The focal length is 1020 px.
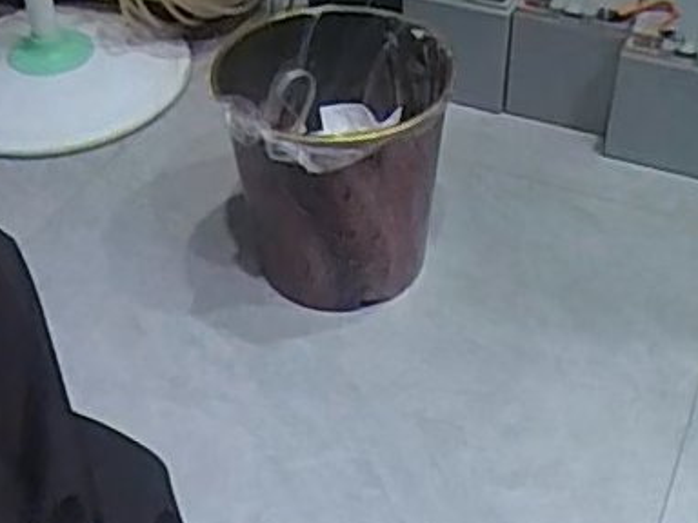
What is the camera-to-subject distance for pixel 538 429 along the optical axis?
1021 mm

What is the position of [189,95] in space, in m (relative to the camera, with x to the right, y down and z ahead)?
(-0.226, -0.236, 1.457)

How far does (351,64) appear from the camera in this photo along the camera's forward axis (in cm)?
116.3

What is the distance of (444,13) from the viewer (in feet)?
4.543

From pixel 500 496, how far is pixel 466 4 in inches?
26.92

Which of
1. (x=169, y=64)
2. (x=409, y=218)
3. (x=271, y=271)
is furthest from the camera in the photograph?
(x=169, y=64)

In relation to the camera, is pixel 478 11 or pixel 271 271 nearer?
pixel 271 271

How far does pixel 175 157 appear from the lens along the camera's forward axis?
1374mm

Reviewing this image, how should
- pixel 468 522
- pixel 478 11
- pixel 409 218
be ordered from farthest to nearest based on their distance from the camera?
pixel 478 11 → pixel 409 218 → pixel 468 522

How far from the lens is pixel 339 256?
1085mm

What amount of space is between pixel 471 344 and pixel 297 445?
0.232m

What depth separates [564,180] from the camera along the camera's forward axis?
1348 millimetres

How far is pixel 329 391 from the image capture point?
107.9cm

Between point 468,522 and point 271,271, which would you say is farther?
point 271,271

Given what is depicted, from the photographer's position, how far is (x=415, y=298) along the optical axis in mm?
1169

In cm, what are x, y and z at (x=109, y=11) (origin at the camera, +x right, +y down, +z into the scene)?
(-36.2, -37.9, 155.9)

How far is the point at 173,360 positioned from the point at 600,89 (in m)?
0.638

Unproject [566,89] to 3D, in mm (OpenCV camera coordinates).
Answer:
(283, -224, 1335)

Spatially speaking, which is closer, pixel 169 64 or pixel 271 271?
pixel 271 271

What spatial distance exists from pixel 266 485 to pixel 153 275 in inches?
13.99

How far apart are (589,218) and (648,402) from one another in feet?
1.004

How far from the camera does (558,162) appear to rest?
53.77 inches

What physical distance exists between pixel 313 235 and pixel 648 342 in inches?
14.98
